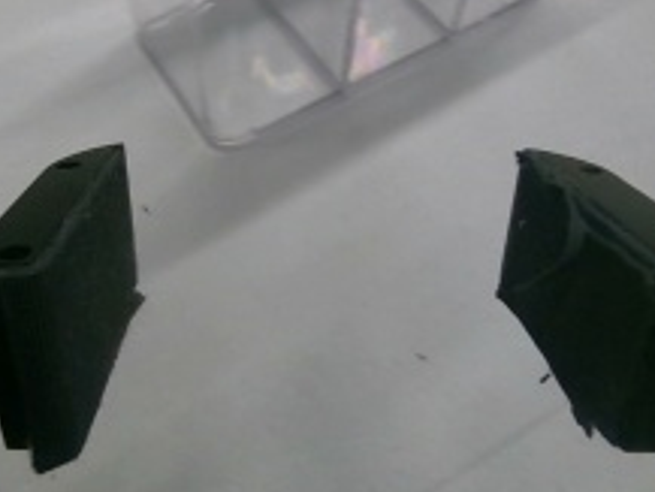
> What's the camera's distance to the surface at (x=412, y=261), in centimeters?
17.4 centimeters
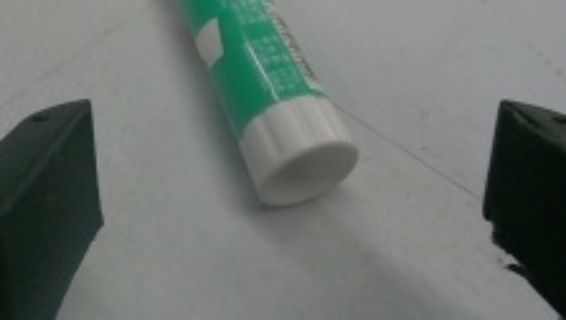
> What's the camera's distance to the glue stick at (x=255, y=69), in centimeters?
13.3 centimeters
